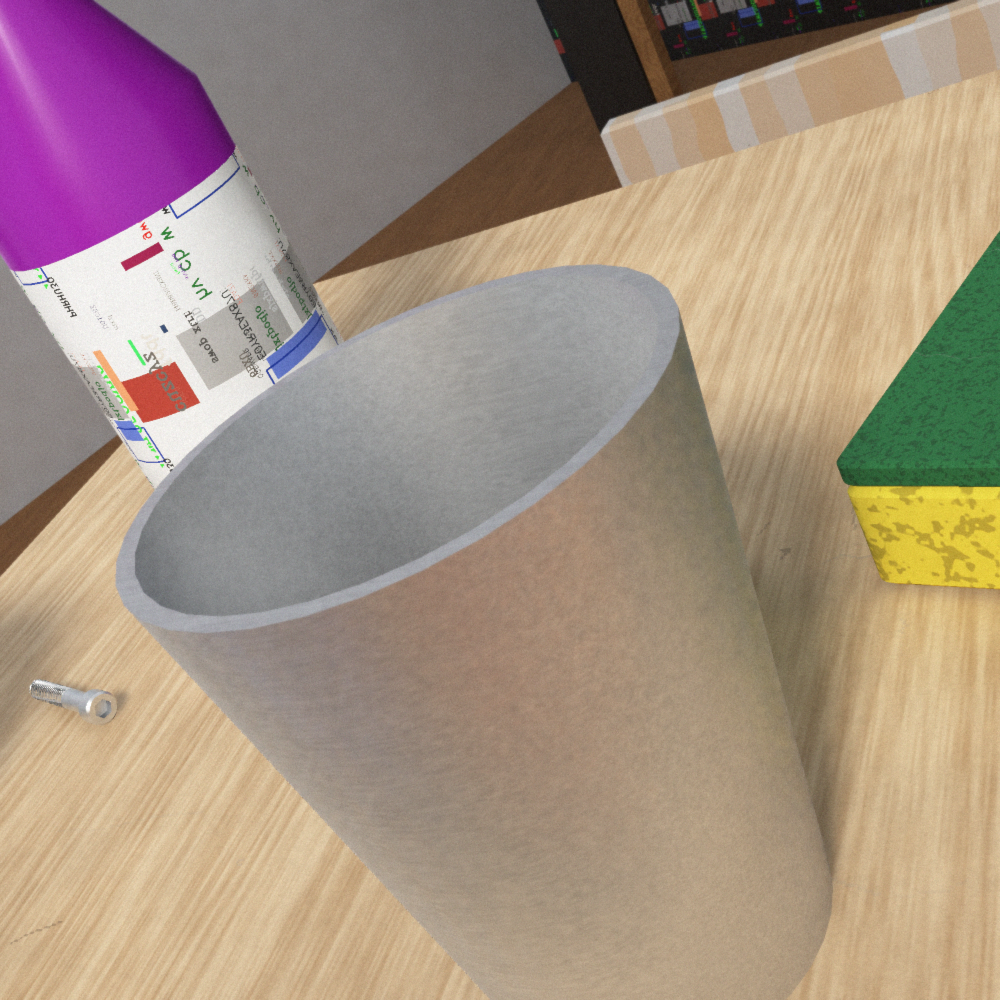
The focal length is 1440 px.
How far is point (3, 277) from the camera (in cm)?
295.9
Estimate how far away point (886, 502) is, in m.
0.28
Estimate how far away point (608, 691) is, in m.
0.18
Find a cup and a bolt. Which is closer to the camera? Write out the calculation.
Cup: pixel (515, 658), depth ~ 17.0 cm
Bolt: pixel (77, 701), depth ~ 39.1 cm
Compare the depths: 17.0 < 39.1
Closer: cup
